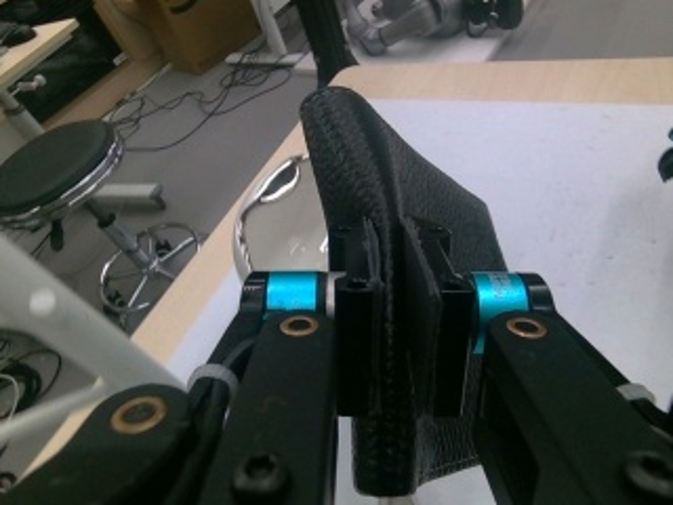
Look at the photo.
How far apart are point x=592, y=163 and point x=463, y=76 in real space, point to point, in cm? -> 23.2
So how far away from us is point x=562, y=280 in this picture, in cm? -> 32.9
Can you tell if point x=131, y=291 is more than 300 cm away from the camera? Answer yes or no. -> no
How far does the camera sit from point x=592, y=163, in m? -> 0.394
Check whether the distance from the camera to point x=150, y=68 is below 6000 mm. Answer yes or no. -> yes
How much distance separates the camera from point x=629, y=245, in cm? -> 33.1
